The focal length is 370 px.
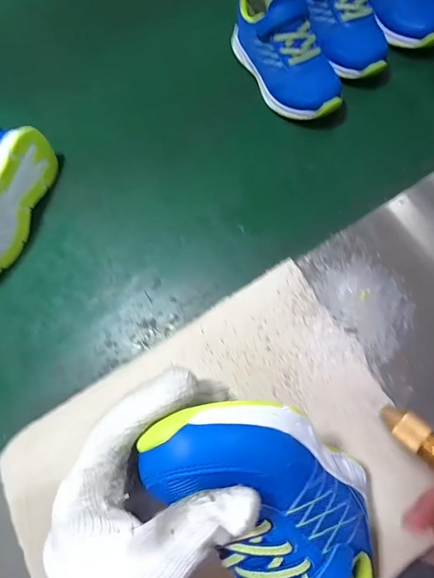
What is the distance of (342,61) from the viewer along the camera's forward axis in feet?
1.399

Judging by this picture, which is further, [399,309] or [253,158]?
[253,158]

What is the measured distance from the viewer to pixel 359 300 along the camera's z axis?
336 mm

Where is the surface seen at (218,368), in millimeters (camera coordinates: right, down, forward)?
(2, 70, 327)

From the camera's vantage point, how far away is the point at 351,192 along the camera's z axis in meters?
0.403

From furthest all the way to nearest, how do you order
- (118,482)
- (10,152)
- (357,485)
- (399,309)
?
1. (10,152)
2. (399,309)
3. (357,485)
4. (118,482)

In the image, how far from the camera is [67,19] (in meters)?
0.546

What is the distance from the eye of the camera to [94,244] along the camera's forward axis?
410 millimetres

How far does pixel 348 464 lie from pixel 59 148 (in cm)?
45.9

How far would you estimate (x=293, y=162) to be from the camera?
0.427 meters

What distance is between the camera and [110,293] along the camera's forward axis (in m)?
0.392

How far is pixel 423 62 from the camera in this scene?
1.455 feet

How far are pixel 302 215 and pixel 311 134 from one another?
0.384 feet

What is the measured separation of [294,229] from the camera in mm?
394

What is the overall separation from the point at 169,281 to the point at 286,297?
126 mm

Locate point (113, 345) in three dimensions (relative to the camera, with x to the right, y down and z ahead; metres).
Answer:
(-0.104, 0.057, 0.376)

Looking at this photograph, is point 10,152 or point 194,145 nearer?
point 10,152

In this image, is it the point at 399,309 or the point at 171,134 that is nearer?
the point at 399,309

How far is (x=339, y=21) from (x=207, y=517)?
502mm

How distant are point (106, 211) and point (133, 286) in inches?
3.84

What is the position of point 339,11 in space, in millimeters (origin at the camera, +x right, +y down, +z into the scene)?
(140, -319, 407)

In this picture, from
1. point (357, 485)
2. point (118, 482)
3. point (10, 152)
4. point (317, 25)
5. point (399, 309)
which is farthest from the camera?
point (317, 25)

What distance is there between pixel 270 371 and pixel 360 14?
411mm
